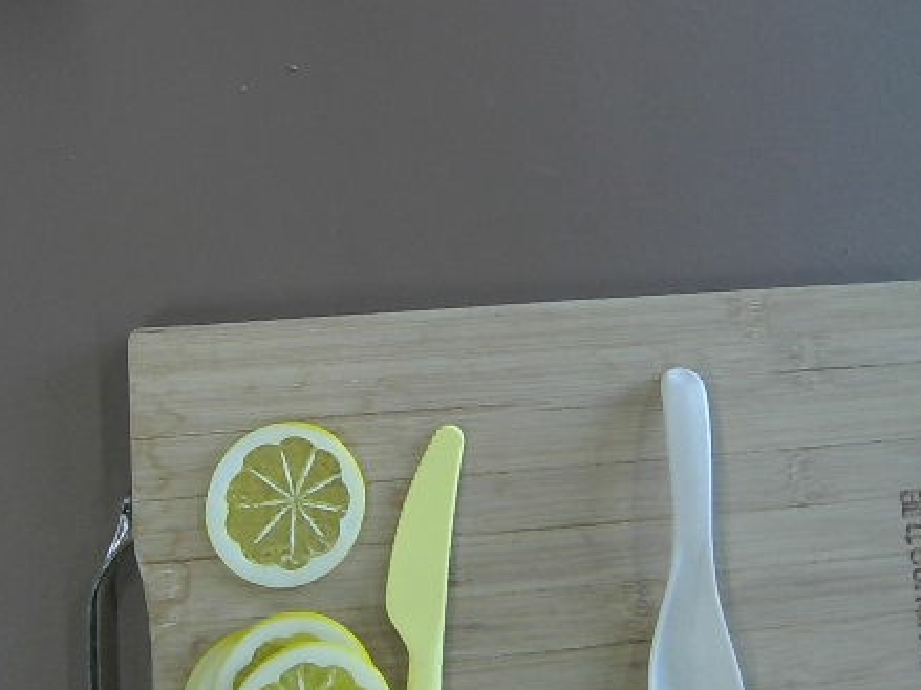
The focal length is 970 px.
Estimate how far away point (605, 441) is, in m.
0.38
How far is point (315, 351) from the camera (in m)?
0.37
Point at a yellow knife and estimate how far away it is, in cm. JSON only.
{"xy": [418, 569], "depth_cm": 35.9}
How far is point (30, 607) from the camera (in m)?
0.36
